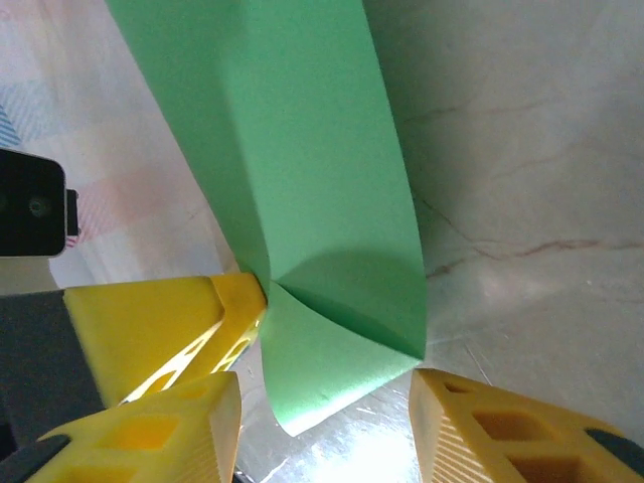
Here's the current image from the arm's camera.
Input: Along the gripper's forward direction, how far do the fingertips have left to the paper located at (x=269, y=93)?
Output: 3.0 cm.
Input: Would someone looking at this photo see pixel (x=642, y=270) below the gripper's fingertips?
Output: No.
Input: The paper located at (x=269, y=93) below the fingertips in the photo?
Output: No.
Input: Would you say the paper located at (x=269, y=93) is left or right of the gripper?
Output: Left.
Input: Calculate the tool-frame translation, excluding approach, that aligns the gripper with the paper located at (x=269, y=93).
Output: Left 1.3 cm / up 6.3 cm.
